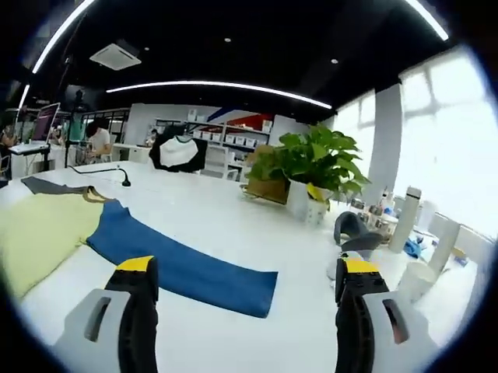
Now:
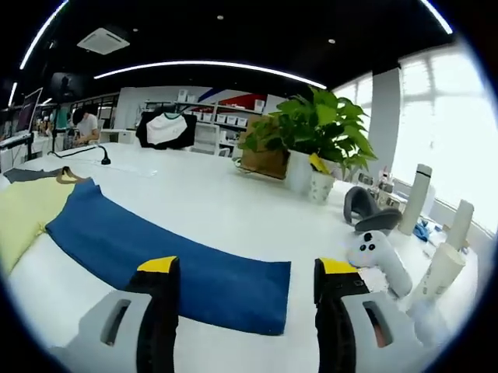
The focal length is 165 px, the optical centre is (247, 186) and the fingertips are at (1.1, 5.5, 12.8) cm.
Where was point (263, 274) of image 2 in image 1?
[257, 279]
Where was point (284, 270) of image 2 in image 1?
[272, 277]
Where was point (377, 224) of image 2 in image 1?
[358, 245]
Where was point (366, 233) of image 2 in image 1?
[343, 253]
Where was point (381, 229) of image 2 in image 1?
[362, 250]
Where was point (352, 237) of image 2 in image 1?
[336, 255]
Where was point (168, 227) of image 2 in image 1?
[190, 244]
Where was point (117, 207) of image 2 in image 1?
[145, 227]
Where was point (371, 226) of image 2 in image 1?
[353, 247]
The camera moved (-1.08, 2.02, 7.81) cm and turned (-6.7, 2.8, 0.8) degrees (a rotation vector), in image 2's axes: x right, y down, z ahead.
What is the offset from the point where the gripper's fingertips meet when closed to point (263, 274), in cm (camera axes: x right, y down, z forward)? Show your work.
Match in image 1: (257, 279)
Lens distortion: too large to triangulate
Depth ~ 15.1 cm
Right of the camera ~ 1.7 cm
Down from the camera ~ 9.2 cm
From the fingertips = (right, down, depth) - fingertips = (1.7, 9.2, 15.1) - (1.1, 5.5, 12.8) = (0.6, 3.7, 2.3) cm
Between the fingers? no
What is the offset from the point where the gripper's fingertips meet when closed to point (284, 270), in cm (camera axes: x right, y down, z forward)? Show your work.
Match in image 1: (272, 277)
Lens distortion: significant, but it mostly cancels in the depth
With the camera's turn undone = (272, 277) rotated by (6.7, -2.8, -0.8) degrees = (264, 253)
Disparity in x = 264 - 284 = -20 px
Pixels from centre = 264 - 247 = 17 px
Depth = (focal length * move right - pixels from centre * move ahead) / disparity = (165 * (-1.08) - 17 * 7.81) / (-20) = (-178.2 - 132.77) / (-20) = -310.97 / (-20) = 15.5 cm
Right of the camera ~ 4.0 cm
Down from the camera ~ 9.0 cm
From the fingertips = (right, down, depth) - fingertips = (4.0, 9.0, 15.5) - (1.1, 5.5, 12.8) = (2.9, 3.5, 2.7) cm
Between the fingers? no
